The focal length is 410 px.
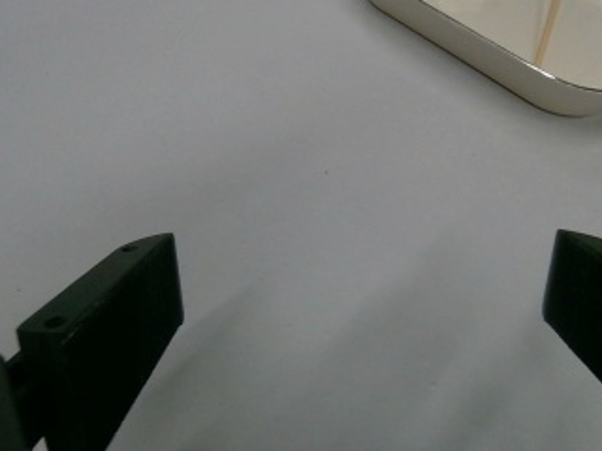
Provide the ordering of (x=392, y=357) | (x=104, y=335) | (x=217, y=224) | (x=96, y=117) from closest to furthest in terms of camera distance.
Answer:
(x=104, y=335) < (x=392, y=357) < (x=217, y=224) < (x=96, y=117)

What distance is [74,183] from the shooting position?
0.144 meters

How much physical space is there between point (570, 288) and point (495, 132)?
0.100 meters

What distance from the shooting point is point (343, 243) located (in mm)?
134

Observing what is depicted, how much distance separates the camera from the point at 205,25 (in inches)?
7.80

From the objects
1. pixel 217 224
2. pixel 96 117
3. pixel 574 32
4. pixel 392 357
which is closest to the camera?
pixel 392 357

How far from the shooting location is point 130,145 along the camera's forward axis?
0.507ft

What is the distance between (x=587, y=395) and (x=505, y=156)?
0.290 ft

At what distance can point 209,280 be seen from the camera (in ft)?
0.411

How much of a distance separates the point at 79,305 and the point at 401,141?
5.06 inches

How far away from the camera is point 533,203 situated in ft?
0.474

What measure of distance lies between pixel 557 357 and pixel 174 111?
15.9cm

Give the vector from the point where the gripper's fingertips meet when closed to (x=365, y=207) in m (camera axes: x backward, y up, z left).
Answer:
(-0.029, 0.014, -0.008)

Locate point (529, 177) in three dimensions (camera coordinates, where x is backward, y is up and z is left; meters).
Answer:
(-0.151, 0.018, -0.087)

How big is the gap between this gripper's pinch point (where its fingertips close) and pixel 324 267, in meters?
0.018

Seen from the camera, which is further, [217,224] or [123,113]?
[123,113]

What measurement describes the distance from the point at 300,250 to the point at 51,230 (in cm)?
8.0

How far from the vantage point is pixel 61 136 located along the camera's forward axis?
15.6cm

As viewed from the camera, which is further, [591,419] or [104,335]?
[591,419]

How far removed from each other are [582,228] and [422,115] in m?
0.074

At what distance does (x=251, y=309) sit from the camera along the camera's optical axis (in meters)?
0.121

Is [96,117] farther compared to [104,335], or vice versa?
[96,117]

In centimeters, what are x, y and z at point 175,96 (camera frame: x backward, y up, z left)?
(-17.0, 5.3, 5.1)

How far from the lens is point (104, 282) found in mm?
71

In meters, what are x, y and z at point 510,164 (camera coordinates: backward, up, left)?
(-0.155, 0.024, -0.082)

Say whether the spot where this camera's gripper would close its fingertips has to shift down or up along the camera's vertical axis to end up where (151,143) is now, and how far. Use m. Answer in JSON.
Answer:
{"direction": "up", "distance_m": 0.038}

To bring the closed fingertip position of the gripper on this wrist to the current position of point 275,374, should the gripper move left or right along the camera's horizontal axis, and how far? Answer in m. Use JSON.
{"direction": "left", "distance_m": 0.022}
